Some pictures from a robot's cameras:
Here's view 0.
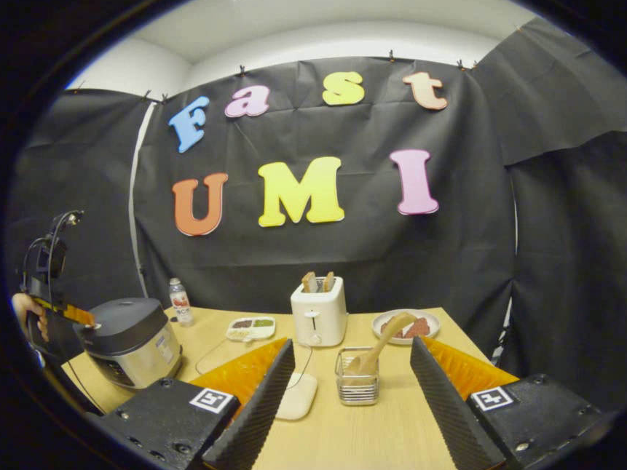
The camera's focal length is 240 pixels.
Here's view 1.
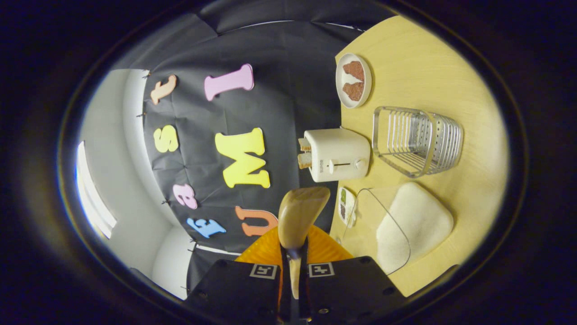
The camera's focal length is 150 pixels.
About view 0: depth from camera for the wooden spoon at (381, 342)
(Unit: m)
approx. 0.345 m
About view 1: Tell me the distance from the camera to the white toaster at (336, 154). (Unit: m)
approx. 0.345 m
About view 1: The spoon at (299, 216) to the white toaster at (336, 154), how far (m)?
approx. 0.282 m
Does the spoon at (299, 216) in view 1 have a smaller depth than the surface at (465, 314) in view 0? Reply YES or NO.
YES
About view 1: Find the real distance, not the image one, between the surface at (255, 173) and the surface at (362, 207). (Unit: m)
approx. 0.581 m
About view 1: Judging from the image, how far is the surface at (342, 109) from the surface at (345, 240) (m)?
approx. 0.660 m
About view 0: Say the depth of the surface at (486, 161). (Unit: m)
approx. 0.756 m
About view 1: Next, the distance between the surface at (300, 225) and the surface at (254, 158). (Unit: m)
approx. 0.696 m
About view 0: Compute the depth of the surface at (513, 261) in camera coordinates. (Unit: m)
approx. 0.720 m
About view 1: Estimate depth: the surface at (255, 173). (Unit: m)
approx. 0.791 m
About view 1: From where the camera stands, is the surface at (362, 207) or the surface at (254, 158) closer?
the surface at (362, 207)
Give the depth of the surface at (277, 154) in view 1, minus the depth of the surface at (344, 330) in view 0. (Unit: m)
0.125 m
